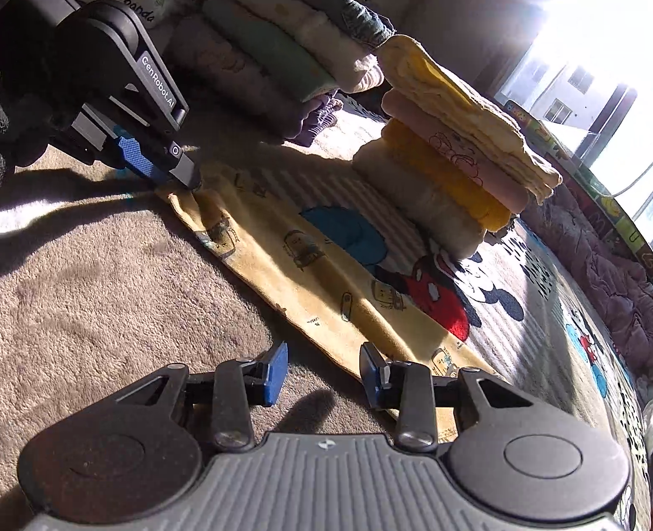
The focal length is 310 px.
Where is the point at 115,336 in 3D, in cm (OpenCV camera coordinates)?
(-9.8, 3.2, 11.9)

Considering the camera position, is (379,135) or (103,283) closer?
(103,283)

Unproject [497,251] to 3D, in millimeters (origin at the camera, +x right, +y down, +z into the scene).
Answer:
(310, -28, 510)

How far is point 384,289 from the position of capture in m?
0.240

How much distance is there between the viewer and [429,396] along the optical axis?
0.075m

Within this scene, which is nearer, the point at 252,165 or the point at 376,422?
the point at 376,422

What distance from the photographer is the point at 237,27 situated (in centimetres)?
28.1

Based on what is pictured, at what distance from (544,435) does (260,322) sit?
0.478ft

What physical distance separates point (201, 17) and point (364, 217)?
0.324 metres

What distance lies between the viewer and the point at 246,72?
12.03 inches

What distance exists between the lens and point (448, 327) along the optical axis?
0.835 ft

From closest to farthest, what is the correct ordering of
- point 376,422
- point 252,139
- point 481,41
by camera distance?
point 376,422, point 252,139, point 481,41

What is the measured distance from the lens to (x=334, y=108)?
1.387 feet

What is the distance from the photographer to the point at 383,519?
3.6cm

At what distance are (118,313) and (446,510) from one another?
0.497 feet

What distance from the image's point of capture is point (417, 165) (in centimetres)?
35.4

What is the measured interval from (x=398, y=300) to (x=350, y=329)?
6.1 centimetres

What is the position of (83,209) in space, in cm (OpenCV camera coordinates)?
(-15.2, -3.6, 15.1)

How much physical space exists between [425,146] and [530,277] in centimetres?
38.8

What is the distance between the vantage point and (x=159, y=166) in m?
0.169

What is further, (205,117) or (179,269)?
(205,117)

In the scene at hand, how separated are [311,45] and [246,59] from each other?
0.076m

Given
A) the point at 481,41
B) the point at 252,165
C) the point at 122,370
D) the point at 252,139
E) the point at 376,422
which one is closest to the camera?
the point at 122,370
